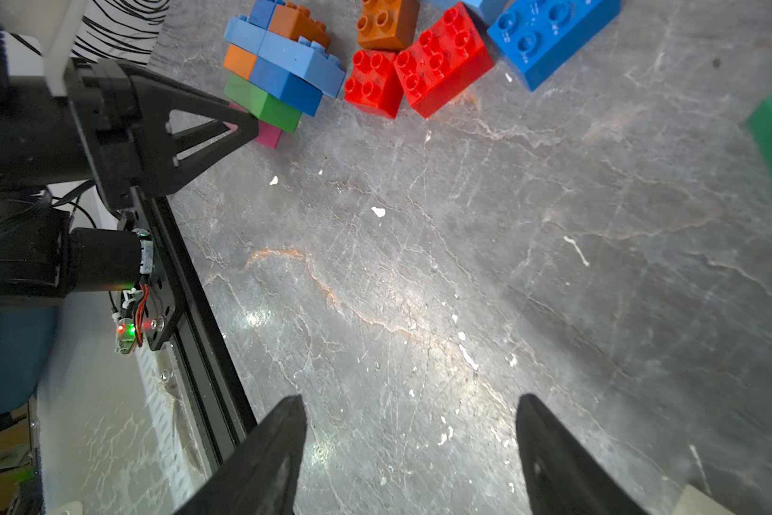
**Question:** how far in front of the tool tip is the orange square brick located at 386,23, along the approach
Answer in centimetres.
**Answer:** Approx. 15.9 cm.

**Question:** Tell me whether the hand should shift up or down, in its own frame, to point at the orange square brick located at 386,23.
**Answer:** Up.

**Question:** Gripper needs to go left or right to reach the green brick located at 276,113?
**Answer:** Left.

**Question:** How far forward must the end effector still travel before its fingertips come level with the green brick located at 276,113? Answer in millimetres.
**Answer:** Approx. 191 mm.

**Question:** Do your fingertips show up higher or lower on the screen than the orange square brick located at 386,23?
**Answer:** Lower.

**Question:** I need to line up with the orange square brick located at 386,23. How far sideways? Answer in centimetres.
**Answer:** 1.5 cm to the left.

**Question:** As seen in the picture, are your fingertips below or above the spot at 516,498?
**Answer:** Above.

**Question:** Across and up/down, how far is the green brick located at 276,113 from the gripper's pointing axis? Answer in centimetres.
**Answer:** 10.3 cm to the left, then 5.4 cm up.

